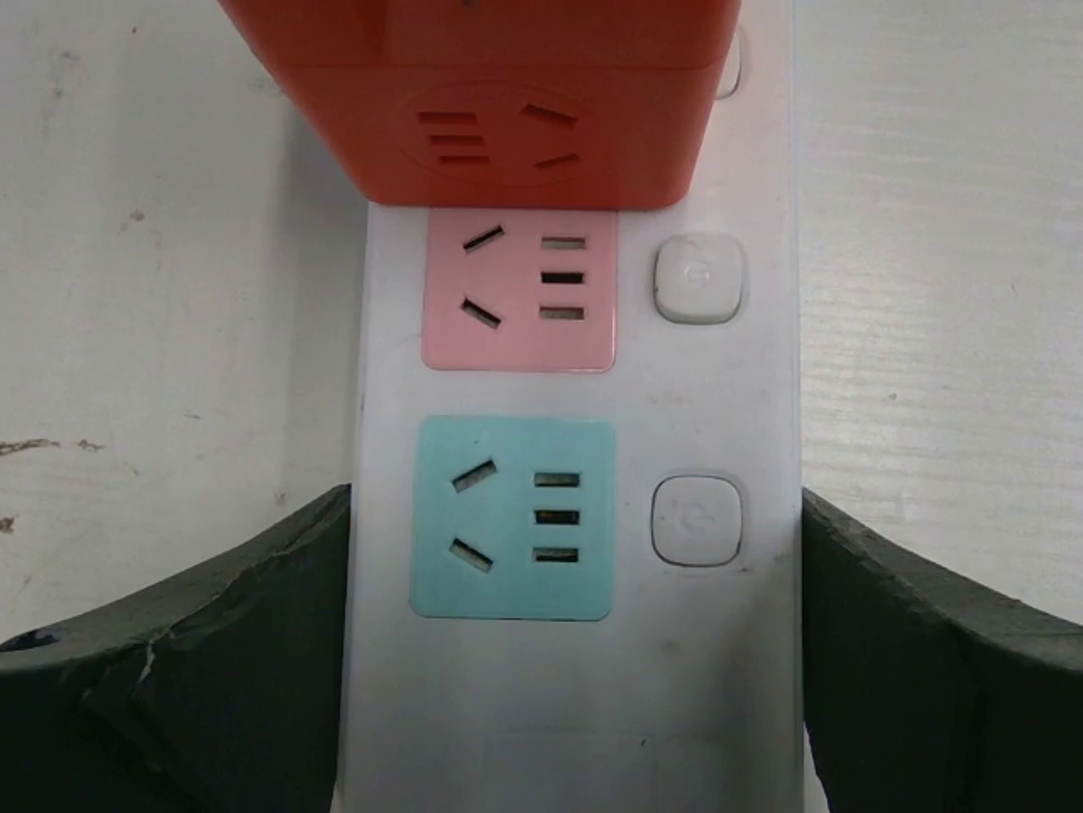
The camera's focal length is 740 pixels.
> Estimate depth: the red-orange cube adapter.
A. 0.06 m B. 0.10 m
B
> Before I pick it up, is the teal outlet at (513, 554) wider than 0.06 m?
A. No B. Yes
A
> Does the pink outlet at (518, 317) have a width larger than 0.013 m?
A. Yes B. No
A
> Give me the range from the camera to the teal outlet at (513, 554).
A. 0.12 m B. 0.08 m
A
